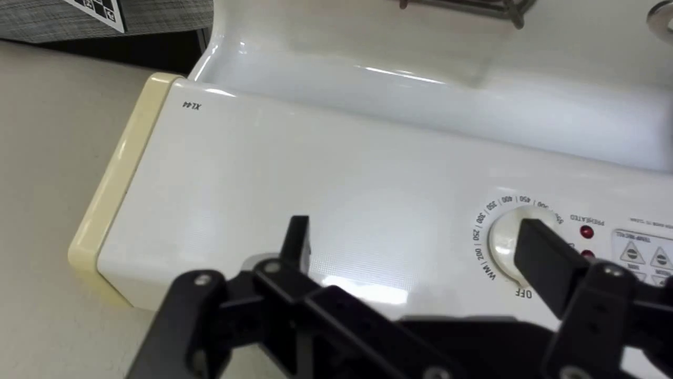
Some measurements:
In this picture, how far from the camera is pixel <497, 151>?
29.4 cm.
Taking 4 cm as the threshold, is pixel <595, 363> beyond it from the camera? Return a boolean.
True
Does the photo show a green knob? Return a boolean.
False
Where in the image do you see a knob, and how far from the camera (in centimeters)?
<507, 240>, 25.9 cm
